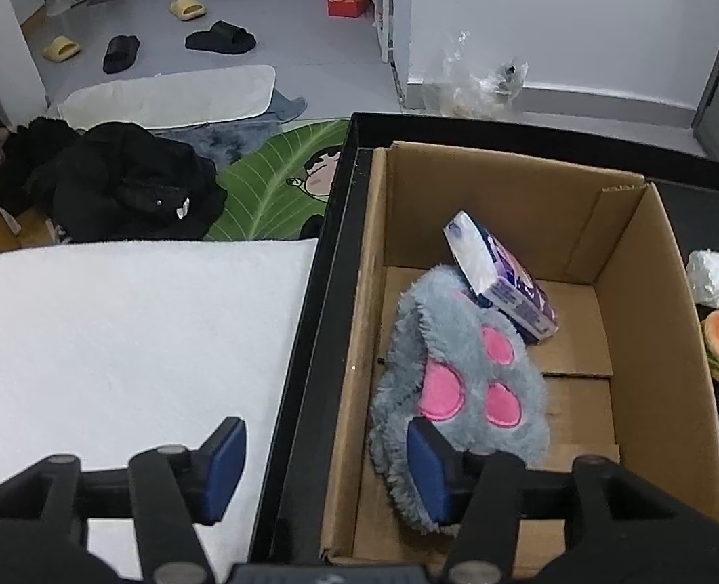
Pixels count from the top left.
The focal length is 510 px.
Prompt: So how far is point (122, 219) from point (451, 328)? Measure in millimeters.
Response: 828mm

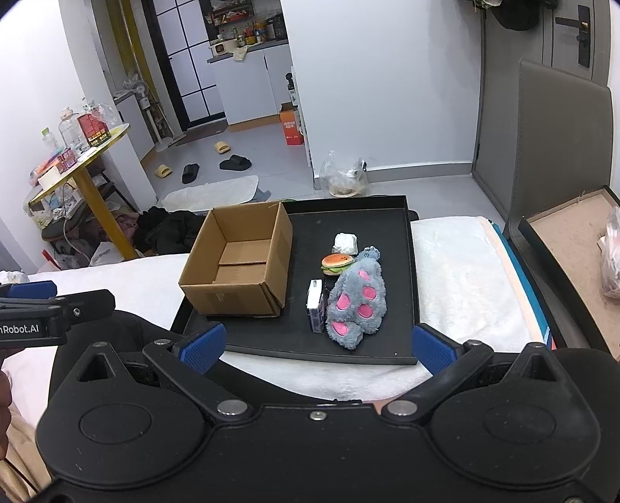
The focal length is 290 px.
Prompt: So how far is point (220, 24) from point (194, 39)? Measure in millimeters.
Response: 363mm

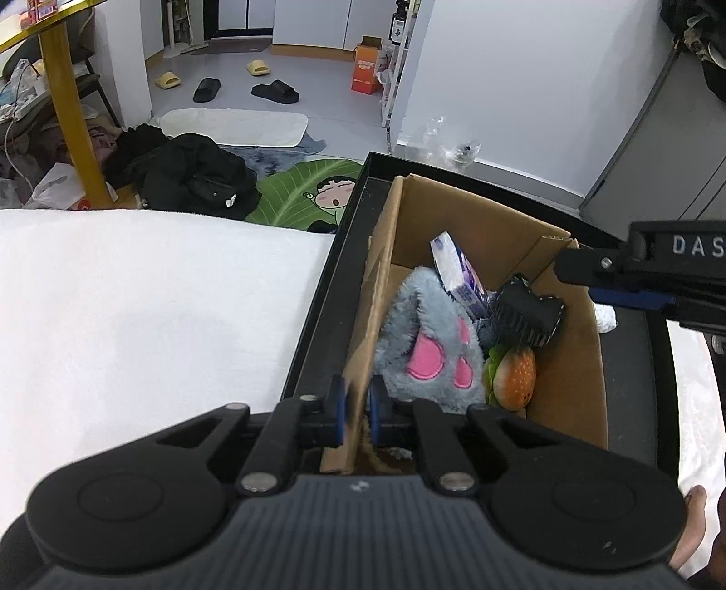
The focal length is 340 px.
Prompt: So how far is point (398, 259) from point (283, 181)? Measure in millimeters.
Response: 885mm

